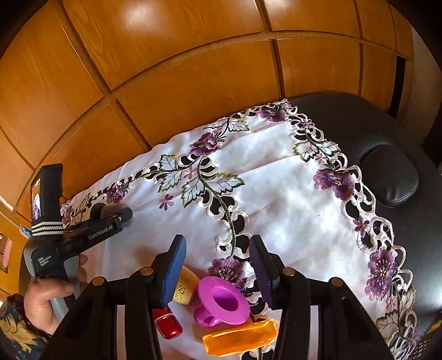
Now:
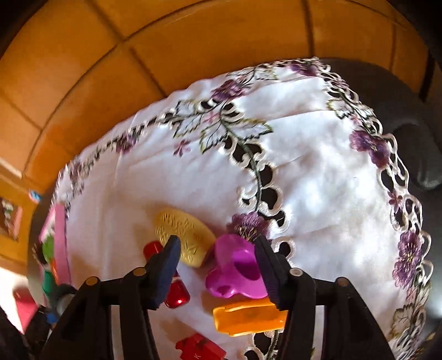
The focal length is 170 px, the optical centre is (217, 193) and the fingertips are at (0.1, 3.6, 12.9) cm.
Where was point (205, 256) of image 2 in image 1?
[191, 295]
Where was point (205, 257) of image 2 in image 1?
[191, 296]
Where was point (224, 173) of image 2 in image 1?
[203, 225]
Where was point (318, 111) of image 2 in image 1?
[285, 158]
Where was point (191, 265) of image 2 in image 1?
[181, 303]
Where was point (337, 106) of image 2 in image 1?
[303, 149]
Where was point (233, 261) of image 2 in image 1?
[215, 297]
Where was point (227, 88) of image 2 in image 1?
[204, 142]
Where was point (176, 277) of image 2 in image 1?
[169, 313]
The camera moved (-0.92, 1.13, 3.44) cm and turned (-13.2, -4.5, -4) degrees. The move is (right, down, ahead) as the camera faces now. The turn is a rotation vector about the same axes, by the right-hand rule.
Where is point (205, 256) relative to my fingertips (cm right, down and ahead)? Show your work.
In image 1: (191, 295)
Lens distortion: too large to triangulate
Estimated depth ≈ 14.0 cm
Right of the camera ≈ -1.0 cm
Down from the camera ≈ 5.4 cm
From the fingertips = (right, down, depth) - fingertips = (-1.0, 5.4, 14.0) - (0.1, 3.6, 12.9) = (-1.1, 1.8, 1.1) cm
Between the fingers? no
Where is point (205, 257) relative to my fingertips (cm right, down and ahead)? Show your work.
In image 1: (191, 296)
Lens distortion: too large to triangulate
Estimated depth ≈ 14.1 cm
Right of the camera ≈ -1.0 cm
Down from the camera ≈ 5.5 cm
From the fingertips = (right, down, depth) - fingertips = (-1.0, 5.5, 14.1) - (0.1, 3.6, 12.9) = (-1.1, 1.9, 1.2) cm
Between the fingers? no
